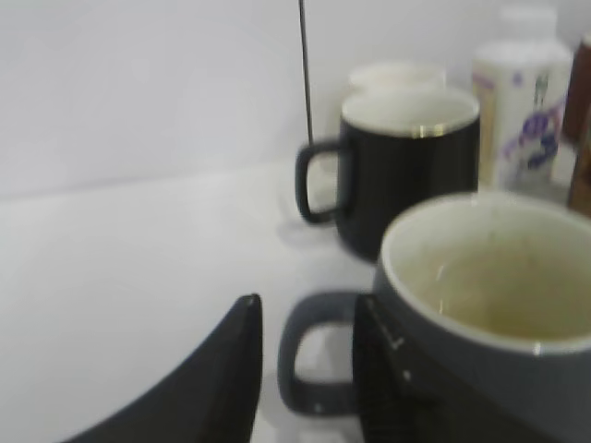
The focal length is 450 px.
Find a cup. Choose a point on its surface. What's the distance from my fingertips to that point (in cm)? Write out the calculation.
Where the fingertips would meet: at (305, 340), depth ≈ 12.0 cm
Cup: at (404, 147), depth ≈ 24.4 cm
Forward = object depth − fingertip depth = 24.4 − 12.0 = 12.4 cm
Right of the fingertips ≈ 5.6 cm
Down from the fingertips ≈ -6.7 cm
Straight-line distance = √(forward² + right² + down²) = √(12.4² + 5.6² + (-6.7)²) = 15.2 cm
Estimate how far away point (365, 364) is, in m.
0.10
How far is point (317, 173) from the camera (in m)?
0.40
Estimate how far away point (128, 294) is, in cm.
27.5
